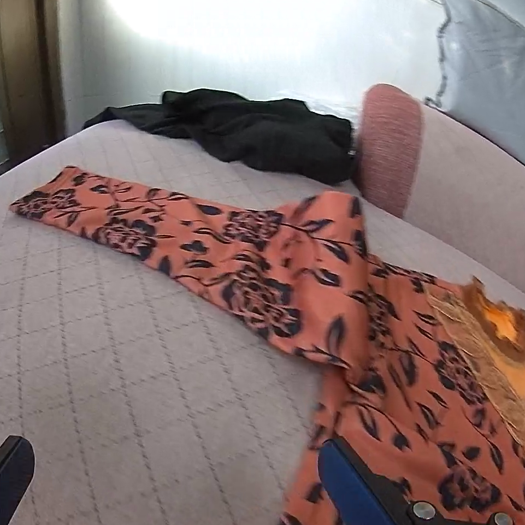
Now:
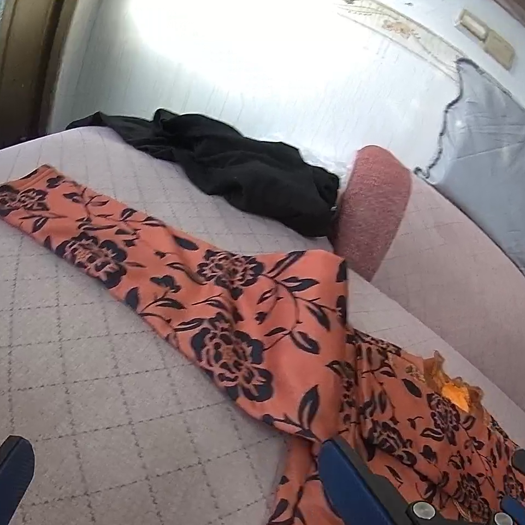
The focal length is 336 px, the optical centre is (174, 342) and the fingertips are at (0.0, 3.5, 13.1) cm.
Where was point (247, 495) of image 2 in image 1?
[286, 423]
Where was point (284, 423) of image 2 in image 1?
[314, 353]
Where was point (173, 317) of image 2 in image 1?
[204, 275]
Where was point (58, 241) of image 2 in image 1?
[92, 229]
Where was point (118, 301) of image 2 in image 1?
[152, 270]
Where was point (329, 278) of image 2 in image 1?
[342, 215]
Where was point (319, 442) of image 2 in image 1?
[350, 368]
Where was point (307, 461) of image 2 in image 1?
[342, 387]
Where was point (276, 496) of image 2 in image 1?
[314, 423]
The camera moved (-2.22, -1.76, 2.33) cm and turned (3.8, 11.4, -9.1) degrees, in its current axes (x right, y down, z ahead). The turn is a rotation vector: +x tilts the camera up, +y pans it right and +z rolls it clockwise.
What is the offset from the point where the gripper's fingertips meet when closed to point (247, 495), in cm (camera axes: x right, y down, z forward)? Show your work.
In image 1: (286, 423)
Lens distortion: significant, but it mostly cancels in the depth
Corrected for the turn = (286, 423) rotated by (-3.8, -11.4, 9.1) degrees = (202, 454)
Shift in x = 202 − 247 = -45 px
Pixels from centre = 202 − 174 = 28 px
Depth = (focal length × move right − pixels from centre × move ahead) / shift = (336 × (-2.22) − 28 × 2.33) / (-45) = (-745.92 − 65.24) / (-45) = -811.16 / (-45) = 18.0 cm
Right of the camera ≈ 4.3 cm
Down from the camera ≈ 9.0 cm
From the fingertips = (right, down, depth) − fingertips = (4.3, 9.0, 18.0) − (0.0, 3.5, 13.1) = (4.3, 5.5, 4.9) cm
Between the fingers? no
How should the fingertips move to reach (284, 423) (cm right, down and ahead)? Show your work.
In image 1: (314, 353)
Lens distortion: small
Corrected for the turn = (314, 353) rotated by (-3.8, -11.4, 9.1) degrees = (237, 390)
Shift in x = 237 − 284 = -47 px
Pixels from centre = 237 − 174 = 63 px
Depth = (focal length × move right − pixels from centre × move ahead) / shift = (336 × (-2.22) − 63 × 2.33) / (-47) = (-745.92 − 146.79) / (-47) = -892.71 / (-47) = 19.0 cm
Right of the camera ≈ 6.6 cm
Down from the camera ≈ 4.9 cm
From the fingertips = (right, down, depth) − fingertips = (6.6, 4.9, 19.0) − (0.0, 3.5, 13.1) = (6.6, 1.4, 5.9) cm
Between the fingers? no
